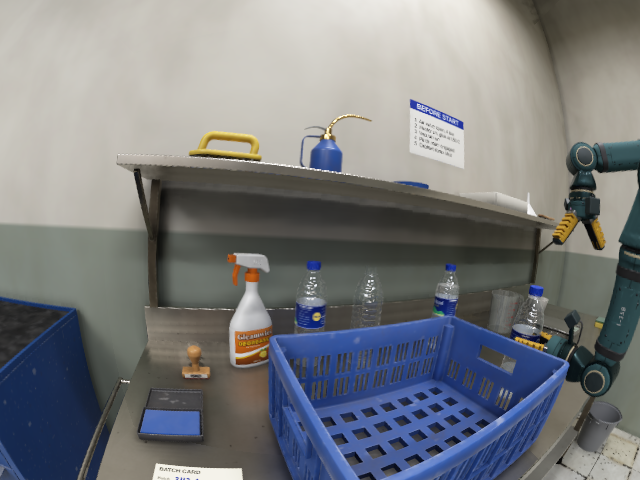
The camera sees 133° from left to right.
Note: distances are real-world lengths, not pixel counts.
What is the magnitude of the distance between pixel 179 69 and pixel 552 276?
235.5cm

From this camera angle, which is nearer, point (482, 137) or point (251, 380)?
point (251, 380)

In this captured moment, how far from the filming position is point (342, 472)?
0.154m

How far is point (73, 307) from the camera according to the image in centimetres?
54.8

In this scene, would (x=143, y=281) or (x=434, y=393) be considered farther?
(x=143, y=281)

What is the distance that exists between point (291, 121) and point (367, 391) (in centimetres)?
70.6

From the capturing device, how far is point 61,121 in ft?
1.585

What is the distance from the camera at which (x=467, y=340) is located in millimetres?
486

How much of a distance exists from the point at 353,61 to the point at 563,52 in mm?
2287

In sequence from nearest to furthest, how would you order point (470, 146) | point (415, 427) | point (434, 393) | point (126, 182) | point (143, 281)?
1. point (415, 427)
2. point (434, 393)
3. point (126, 182)
4. point (143, 281)
5. point (470, 146)

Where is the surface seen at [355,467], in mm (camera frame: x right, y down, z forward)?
(51, 325, 297)

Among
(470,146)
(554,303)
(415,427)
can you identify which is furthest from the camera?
(554,303)

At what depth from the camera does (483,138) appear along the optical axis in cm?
104.1

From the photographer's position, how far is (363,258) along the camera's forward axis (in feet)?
2.818

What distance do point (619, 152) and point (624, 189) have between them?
5.449 ft

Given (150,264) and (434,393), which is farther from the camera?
(150,264)

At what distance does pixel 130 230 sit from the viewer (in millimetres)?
606

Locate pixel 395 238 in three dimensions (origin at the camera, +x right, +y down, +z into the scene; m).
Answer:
(0.252, -0.005, 0.897)

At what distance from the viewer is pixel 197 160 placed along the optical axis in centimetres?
43.5

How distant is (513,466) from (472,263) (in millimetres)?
923

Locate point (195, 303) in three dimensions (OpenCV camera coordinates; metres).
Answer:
(-0.340, 0.173, 0.686)

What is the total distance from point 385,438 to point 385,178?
733mm

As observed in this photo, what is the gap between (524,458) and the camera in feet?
0.856
